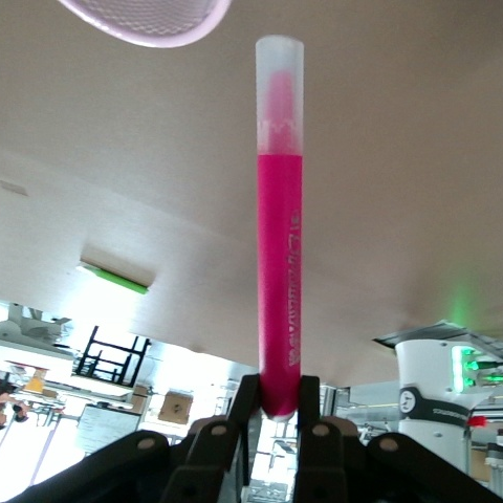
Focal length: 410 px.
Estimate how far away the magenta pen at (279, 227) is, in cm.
12.7
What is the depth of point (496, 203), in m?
0.384
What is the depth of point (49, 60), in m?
0.321
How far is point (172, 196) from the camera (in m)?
0.471
